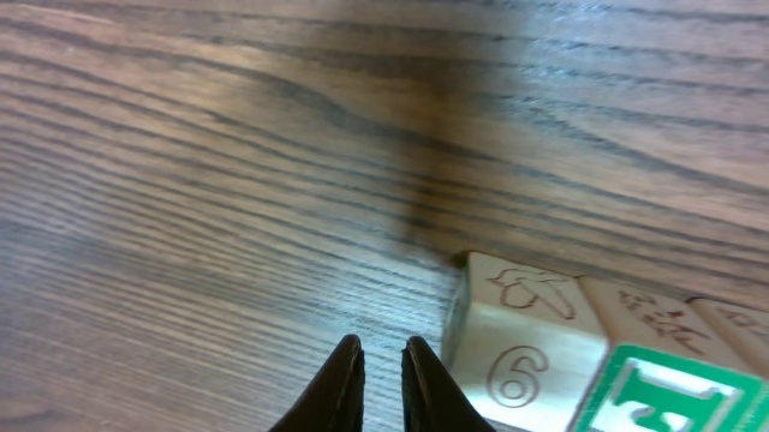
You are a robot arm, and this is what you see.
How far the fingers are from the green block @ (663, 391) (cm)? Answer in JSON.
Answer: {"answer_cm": 6.2}
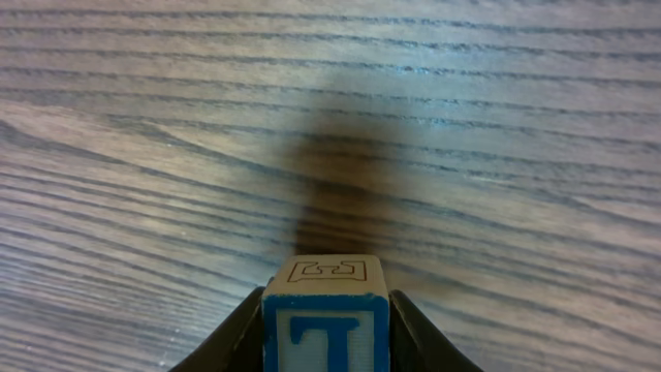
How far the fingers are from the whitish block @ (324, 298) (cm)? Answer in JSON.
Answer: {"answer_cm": 1.8}
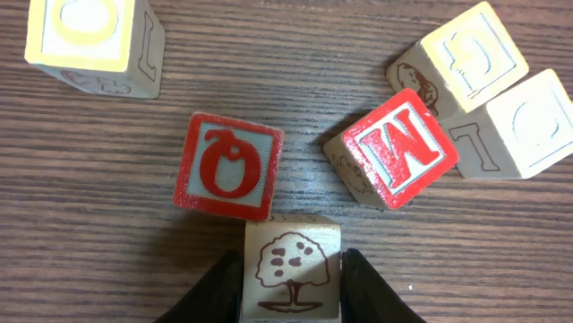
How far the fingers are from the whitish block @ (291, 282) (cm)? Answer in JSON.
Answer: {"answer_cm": 0.8}
